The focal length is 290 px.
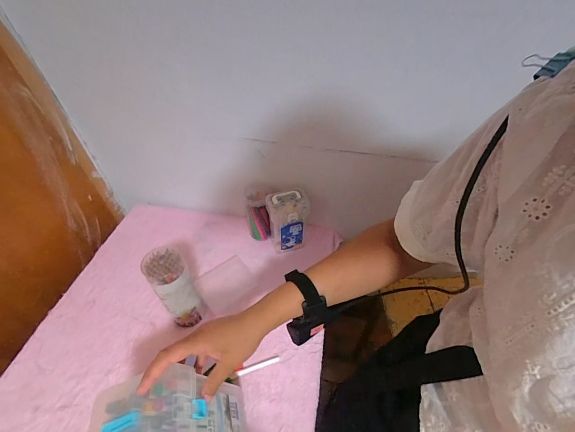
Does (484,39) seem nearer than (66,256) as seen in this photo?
Yes

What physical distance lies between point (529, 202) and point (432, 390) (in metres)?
0.252

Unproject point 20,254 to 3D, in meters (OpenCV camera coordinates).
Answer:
(-0.604, 0.088, 0.652)

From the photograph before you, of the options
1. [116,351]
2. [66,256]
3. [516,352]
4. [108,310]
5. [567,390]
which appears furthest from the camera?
[66,256]

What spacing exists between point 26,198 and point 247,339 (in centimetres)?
63.2

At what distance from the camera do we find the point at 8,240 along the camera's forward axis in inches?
24.62

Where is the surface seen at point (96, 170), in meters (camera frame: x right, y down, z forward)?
(-0.541, -0.127, 0.816)

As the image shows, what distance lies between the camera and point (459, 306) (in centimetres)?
37.3

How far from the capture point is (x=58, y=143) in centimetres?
69.3

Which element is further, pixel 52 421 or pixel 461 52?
pixel 52 421

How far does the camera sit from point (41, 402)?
19.70 inches

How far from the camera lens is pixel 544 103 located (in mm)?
186

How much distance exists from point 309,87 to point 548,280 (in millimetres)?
459

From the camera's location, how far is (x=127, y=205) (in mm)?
930

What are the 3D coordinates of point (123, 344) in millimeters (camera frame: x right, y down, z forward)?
(-330, 256, 578)

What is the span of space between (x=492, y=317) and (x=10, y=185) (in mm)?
865

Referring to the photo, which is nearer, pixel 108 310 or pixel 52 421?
pixel 52 421

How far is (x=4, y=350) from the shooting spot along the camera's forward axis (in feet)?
2.060

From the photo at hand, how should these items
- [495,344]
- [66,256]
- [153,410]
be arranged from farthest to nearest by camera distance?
1. [66,256]
2. [153,410]
3. [495,344]

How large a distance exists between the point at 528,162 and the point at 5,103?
84.6 cm

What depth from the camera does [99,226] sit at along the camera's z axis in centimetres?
85.4

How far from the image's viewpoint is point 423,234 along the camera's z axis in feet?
1.134

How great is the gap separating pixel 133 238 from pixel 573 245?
809mm
